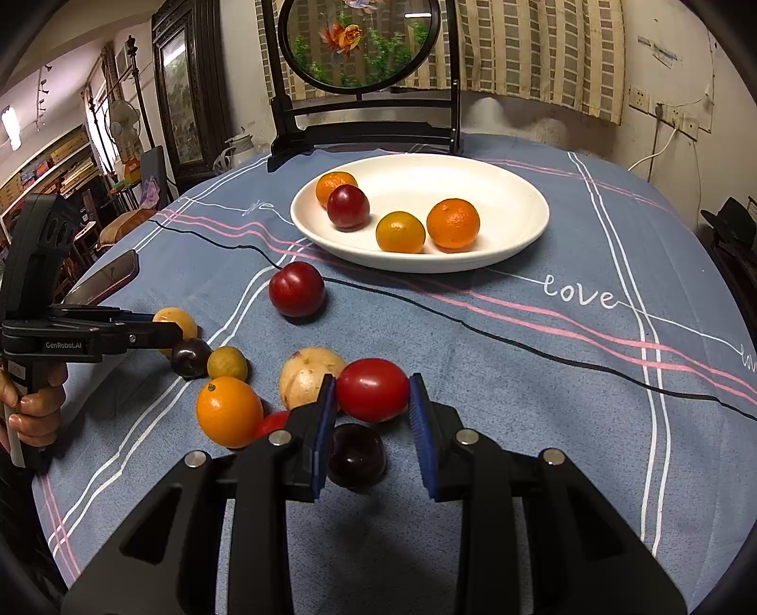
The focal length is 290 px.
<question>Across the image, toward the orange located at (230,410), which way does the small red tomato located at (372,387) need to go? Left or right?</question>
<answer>Left.</answer>
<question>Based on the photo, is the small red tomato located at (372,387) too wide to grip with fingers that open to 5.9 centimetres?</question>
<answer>No.</answer>
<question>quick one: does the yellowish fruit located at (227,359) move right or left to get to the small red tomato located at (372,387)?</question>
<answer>Right.</answer>
